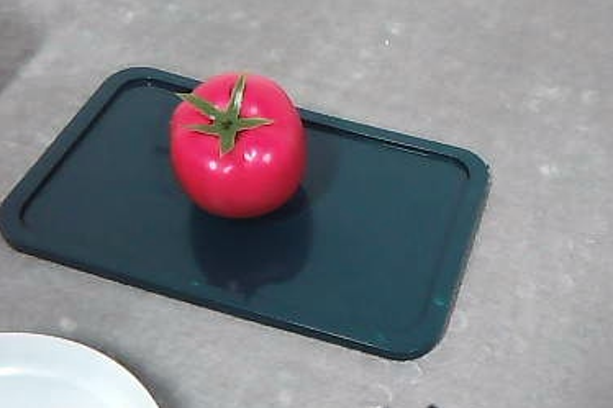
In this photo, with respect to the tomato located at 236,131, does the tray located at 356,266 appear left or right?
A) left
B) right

B

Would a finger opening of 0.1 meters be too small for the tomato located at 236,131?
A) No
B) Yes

A

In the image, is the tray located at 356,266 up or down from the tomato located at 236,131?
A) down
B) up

A

